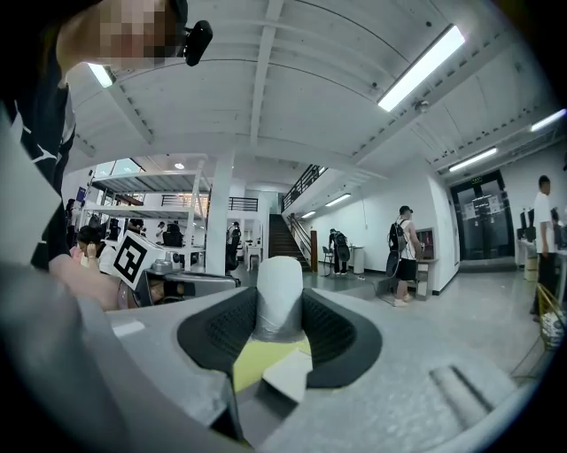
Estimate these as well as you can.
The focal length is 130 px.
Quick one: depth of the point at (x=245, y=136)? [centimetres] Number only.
202.6
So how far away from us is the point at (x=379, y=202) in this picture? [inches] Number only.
121.2
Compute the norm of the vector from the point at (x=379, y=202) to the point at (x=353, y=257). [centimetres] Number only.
170.9
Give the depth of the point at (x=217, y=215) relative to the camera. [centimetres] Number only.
176.9
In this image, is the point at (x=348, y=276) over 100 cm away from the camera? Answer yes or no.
Yes
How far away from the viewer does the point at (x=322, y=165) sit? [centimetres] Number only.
241.5
